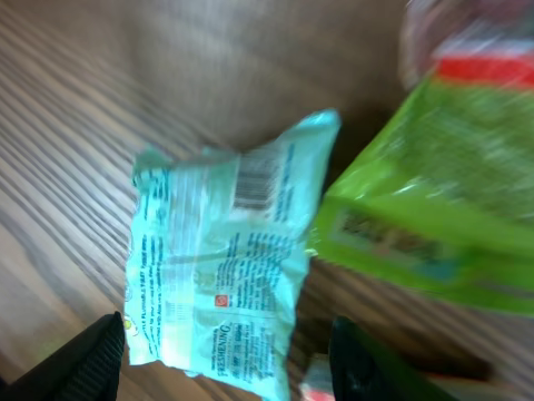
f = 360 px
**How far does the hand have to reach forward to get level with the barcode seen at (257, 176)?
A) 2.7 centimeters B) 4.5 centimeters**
B)

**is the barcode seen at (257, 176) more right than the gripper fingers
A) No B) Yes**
B)

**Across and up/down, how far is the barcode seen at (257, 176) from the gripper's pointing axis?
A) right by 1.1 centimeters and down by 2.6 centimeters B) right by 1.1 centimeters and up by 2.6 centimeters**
B)

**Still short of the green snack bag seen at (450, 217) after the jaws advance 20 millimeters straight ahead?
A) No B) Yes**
B)

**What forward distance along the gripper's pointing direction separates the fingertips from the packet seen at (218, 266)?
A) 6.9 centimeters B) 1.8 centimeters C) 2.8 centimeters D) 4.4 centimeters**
D)

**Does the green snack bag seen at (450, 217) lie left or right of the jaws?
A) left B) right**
B)

